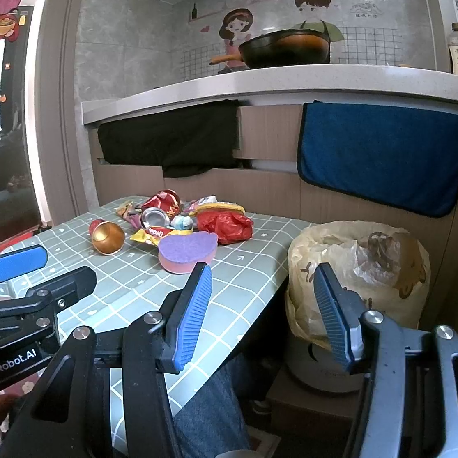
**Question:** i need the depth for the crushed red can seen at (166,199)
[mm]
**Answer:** 563 millimetres

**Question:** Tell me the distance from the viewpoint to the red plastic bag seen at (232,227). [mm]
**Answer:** 468 millimetres

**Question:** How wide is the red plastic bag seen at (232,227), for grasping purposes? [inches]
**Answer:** 2.5 inches

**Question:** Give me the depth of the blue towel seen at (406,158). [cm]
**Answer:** 44.6 centimetres

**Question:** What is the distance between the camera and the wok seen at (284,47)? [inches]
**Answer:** 26.1 inches

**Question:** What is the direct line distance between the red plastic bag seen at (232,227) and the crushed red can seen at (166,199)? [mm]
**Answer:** 201 millimetres

